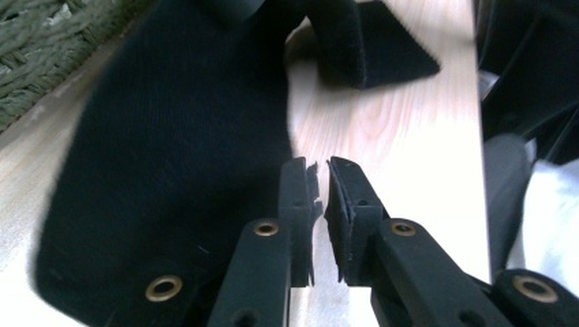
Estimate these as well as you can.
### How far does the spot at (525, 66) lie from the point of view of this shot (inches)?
The depth is 12.1 in.

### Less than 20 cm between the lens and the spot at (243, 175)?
Yes

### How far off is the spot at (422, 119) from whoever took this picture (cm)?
I'd say 17.1 cm.

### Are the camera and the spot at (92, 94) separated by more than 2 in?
Yes

